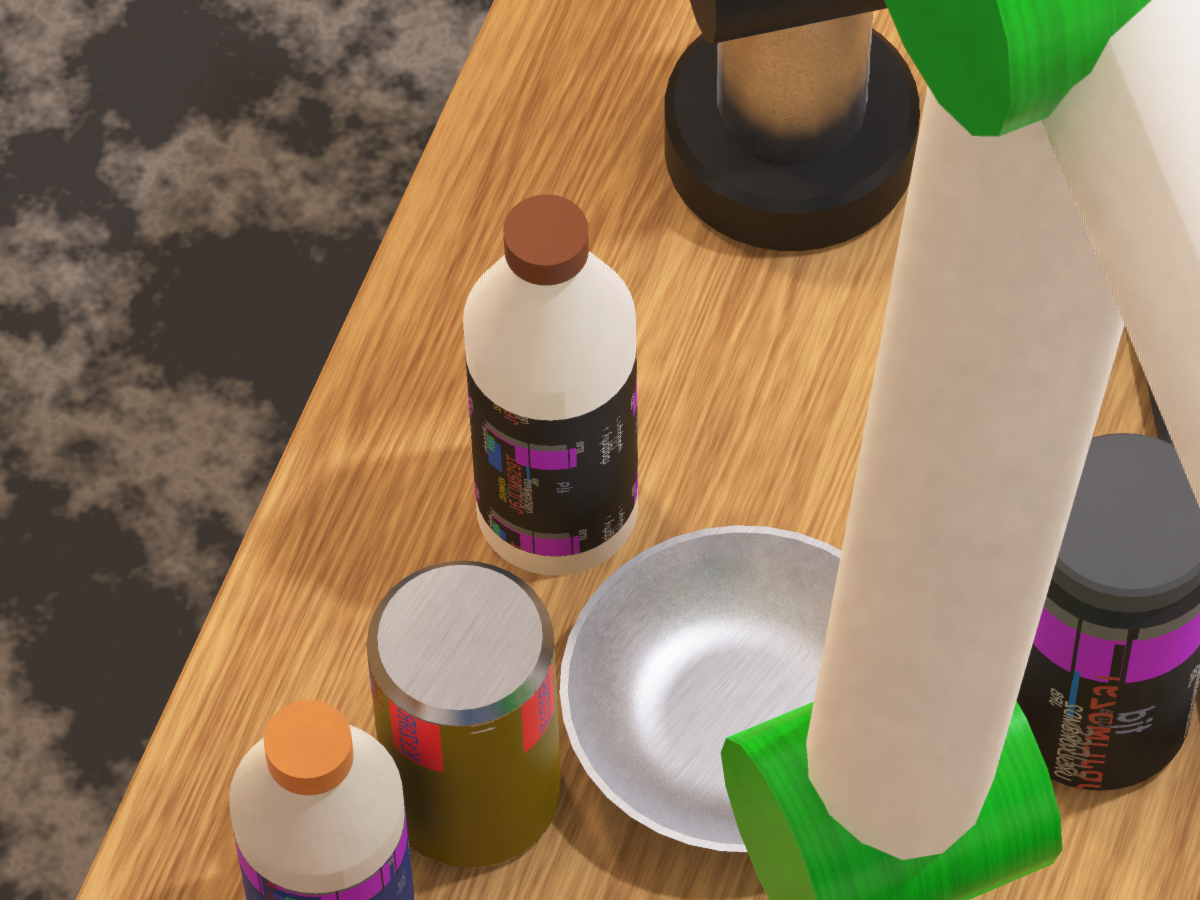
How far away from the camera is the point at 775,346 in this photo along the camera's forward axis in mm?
1823

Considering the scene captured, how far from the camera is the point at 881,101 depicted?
1.840 m

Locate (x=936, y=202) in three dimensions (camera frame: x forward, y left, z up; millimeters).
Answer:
(1114, -81, 60)

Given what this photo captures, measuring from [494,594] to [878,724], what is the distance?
27.6 centimetres

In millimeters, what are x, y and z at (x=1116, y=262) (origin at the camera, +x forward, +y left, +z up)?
(1007, -113, 41)

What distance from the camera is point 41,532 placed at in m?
2.707

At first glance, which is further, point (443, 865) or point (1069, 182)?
point (443, 865)

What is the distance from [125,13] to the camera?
114.16 inches

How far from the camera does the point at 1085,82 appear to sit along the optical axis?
997mm

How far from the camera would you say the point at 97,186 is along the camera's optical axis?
2832 mm

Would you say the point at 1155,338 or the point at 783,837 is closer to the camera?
the point at 1155,338

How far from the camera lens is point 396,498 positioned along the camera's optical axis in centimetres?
179.0

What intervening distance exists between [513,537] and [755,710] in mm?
114

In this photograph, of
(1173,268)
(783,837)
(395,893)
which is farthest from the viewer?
(395,893)

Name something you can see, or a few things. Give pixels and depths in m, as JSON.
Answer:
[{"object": "bottle", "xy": [320, 812], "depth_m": 1.585}, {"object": "can", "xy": [468, 710], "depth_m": 1.604}]

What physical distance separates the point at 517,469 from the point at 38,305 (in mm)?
1128

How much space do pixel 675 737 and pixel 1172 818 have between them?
0.615 ft

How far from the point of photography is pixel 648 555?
1741 mm
